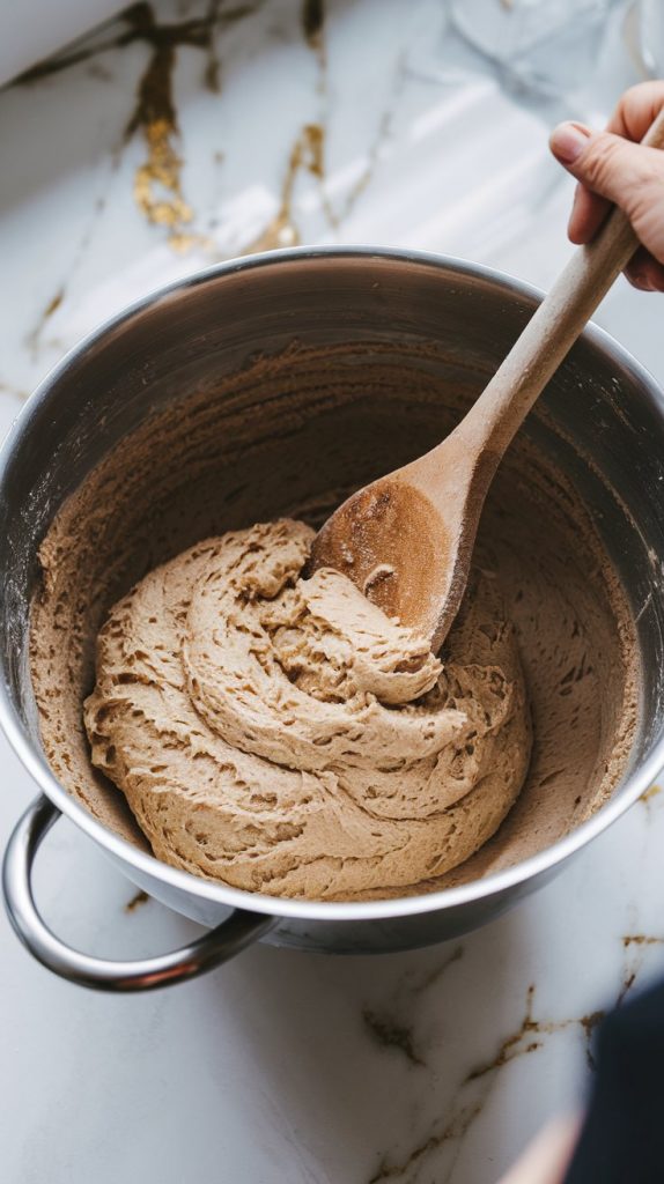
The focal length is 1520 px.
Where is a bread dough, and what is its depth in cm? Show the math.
Position in the image: (305, 722)
Opposite edges: (100, 668), (522, 782)
Apparent size = sqrt((522 - 100)^2 + (782 - 668)^2) = 437 px
True size ≈ 17.0 cm
Distance = focal length * true size / apparent size = 1520 * 17.0 / 437 = 59.1 cm
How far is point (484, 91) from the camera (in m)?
0.767
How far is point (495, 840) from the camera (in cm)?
59.8
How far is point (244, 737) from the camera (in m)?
0.588
